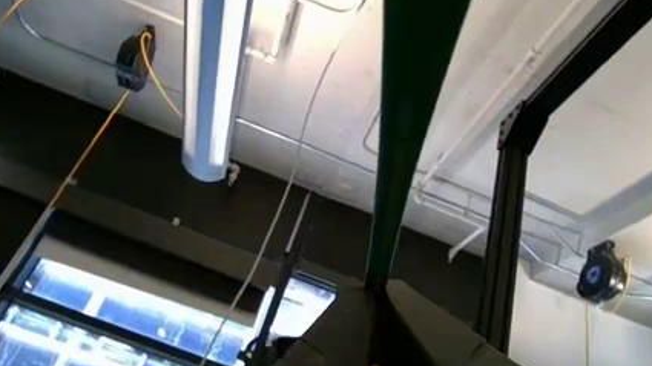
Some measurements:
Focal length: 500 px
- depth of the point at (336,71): 9.6 feet.
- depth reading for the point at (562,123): 8.8 feet.
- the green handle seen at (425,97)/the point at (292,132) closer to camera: The green handle seen at (425,97).
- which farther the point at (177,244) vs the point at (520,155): The point at (177,244).
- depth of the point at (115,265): 11.2 feet.
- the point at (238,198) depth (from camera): 12.5 feet.
